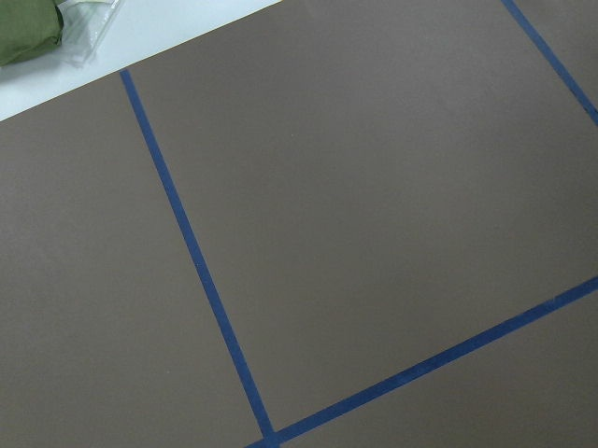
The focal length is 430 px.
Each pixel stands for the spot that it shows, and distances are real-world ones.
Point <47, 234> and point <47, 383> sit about 14 cm from each other.
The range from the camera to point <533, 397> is 35 cm.
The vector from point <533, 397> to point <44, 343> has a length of 42 cm.
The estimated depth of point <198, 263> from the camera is 40 cm.
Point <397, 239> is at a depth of 39 cm.
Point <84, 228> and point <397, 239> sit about 30 cm from each other.
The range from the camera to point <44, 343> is 39 cm.
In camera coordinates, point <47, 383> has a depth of 38 cm.
